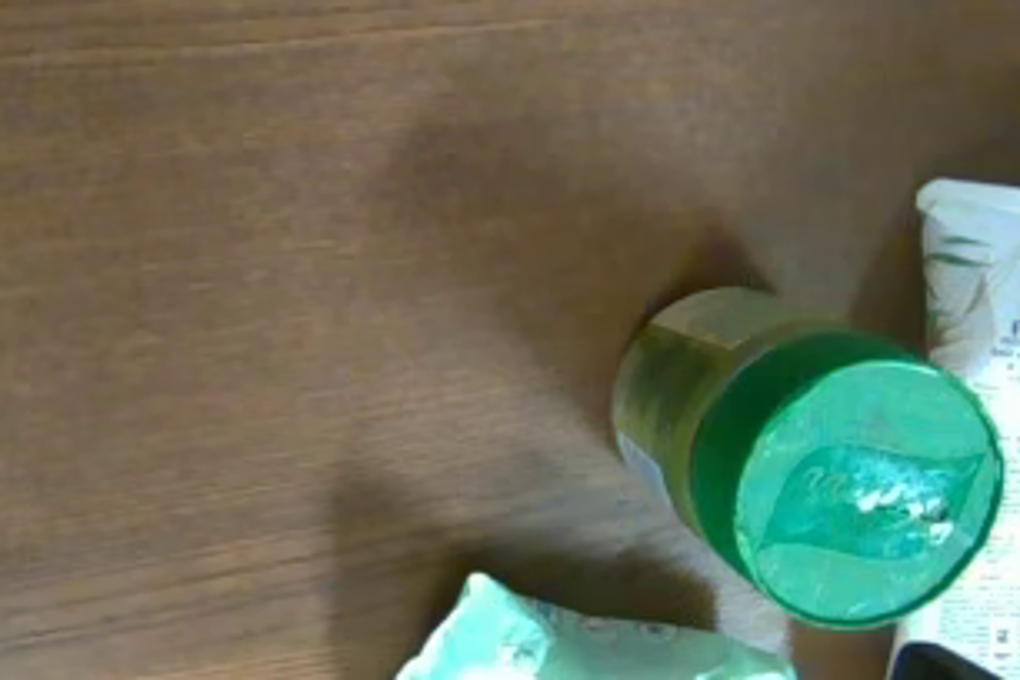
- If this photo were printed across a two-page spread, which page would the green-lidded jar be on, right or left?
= right
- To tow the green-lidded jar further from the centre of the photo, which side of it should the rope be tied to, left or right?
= right
